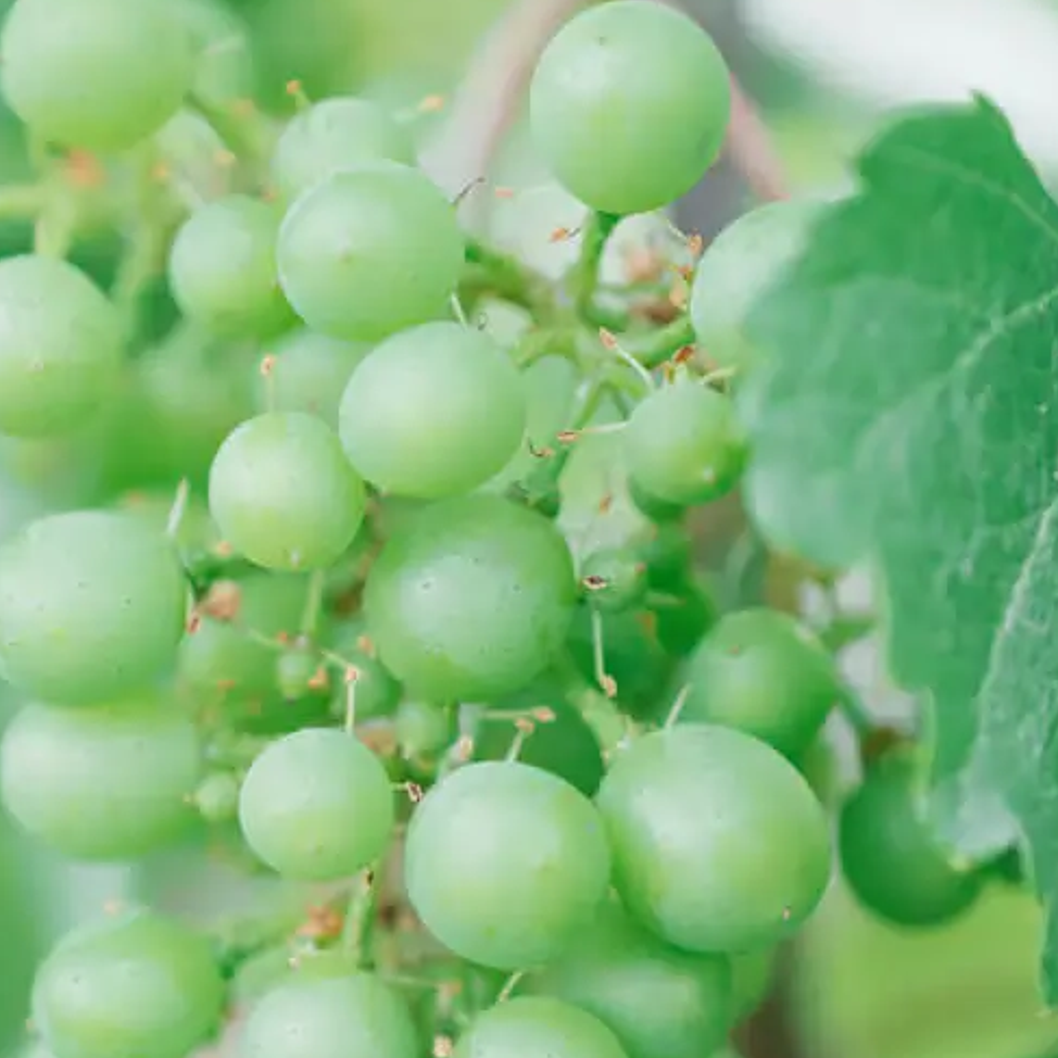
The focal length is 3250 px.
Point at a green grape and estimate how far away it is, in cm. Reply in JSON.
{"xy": [713, 837], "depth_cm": 16.9}
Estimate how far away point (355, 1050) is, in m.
0.172
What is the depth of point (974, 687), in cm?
16.7
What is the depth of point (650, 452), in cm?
17.4
